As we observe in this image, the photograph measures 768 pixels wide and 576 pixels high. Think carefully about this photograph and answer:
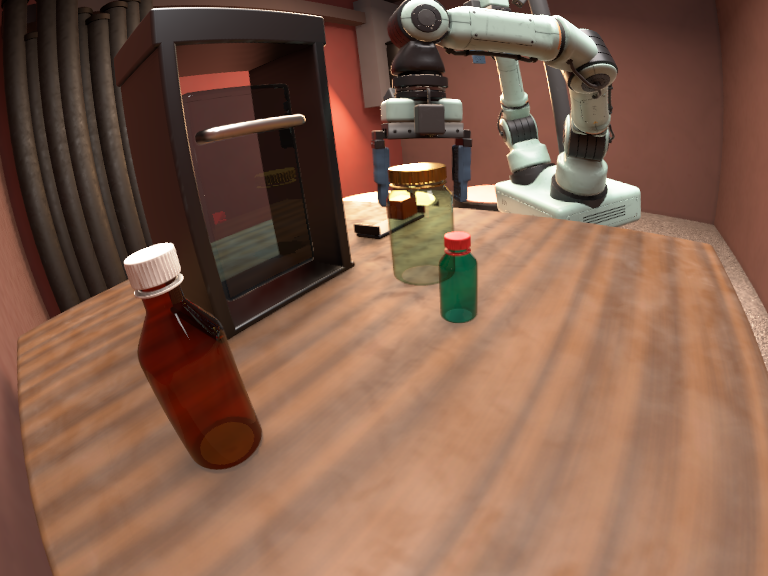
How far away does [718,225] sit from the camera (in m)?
2.839

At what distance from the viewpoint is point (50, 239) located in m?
1.648

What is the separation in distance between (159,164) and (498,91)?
4676 mm

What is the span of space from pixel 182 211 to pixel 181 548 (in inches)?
10.62

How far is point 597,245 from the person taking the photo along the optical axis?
487mm

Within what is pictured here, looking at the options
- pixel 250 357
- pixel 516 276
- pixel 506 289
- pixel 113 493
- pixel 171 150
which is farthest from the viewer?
pixel 516 276

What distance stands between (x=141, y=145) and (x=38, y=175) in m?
2.279

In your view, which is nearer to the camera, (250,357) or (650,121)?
(250,357)

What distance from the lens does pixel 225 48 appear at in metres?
0.297

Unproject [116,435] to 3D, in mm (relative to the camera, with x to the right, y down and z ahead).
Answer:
(-217, 120, 231)

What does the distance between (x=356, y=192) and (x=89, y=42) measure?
3.510 m

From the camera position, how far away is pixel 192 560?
14.5 cm

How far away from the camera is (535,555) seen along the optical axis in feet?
0.453

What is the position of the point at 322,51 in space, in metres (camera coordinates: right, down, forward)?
(-0.072, -0.278, 0.372)

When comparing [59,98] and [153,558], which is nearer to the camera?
[153,558]

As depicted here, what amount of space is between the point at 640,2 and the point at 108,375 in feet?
16.214

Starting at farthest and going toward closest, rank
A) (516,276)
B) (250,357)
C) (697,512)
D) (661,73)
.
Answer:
1. (661,73)
2. (516,276)
3. (250,357)
4. (697,512)

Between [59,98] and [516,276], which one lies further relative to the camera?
[59,98]

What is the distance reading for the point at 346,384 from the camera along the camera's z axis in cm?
28.0

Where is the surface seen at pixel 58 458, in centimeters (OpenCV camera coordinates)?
(-26.8, 14.0, 19.9)

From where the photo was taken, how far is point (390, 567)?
0.145 meters

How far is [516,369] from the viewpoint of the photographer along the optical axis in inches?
10.72

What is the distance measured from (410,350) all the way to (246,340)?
0.541 ft
